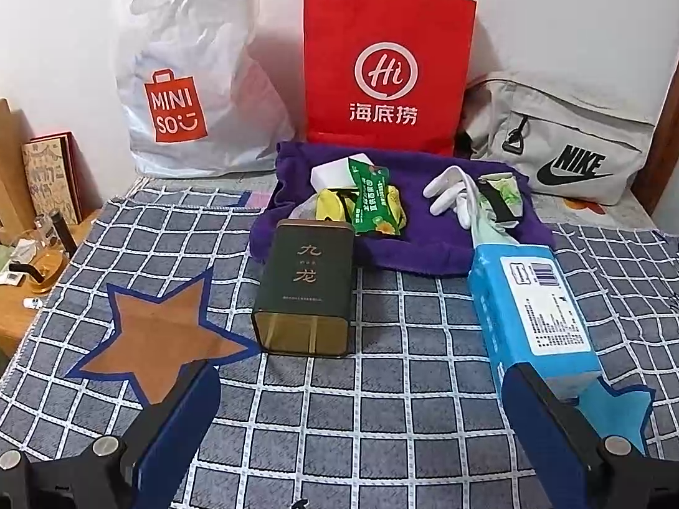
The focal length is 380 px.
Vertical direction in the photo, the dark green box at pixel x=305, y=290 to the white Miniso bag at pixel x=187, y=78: up.
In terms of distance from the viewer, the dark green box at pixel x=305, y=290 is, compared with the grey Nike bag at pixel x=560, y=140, closer.
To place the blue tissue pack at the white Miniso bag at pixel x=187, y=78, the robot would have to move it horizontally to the left in the image.
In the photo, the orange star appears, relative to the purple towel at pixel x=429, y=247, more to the left.
